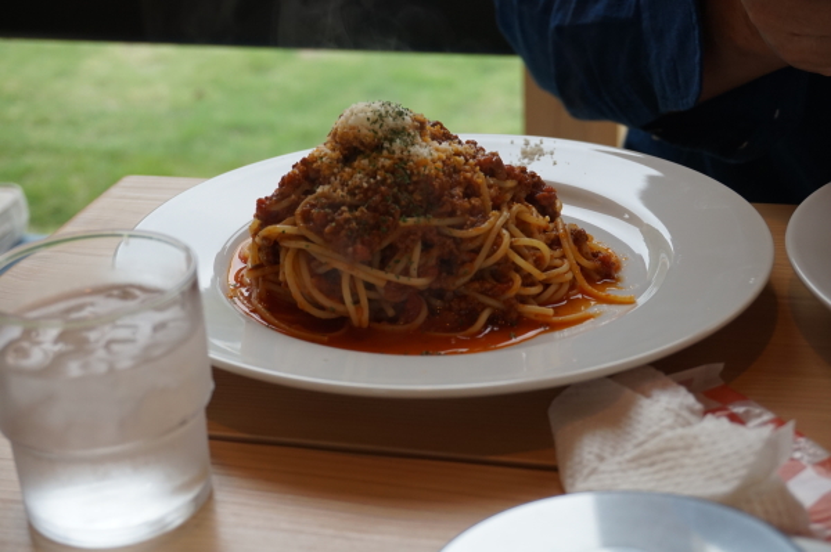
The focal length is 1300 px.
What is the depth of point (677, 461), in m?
0.425
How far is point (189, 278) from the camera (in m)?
0.410
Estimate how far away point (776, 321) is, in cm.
52.6
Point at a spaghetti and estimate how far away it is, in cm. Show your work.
Pixel: (416, 234)
Endpoints: (255, 220), (618, 259)
Size in the image = √((618 - 255)² + (259 - 220)²) = 365 px
True size ≈ 16.7 cm
Distance from the camera = focal length · true size / size in the image = 1300 · 16.7 / 365 = 59.5 cm
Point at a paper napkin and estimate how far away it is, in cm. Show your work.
Pixel: (671, 447)
Endpoints: (549, 411), (803, 508)
Size in the image = √((803 - 549)² + (508 - 411)²) = 272 px
True size ≈ 9.0 cm
Distance from the camera = focal length · true size / size in the image = 1300 · 9.0 / 272 = 43.0 cm
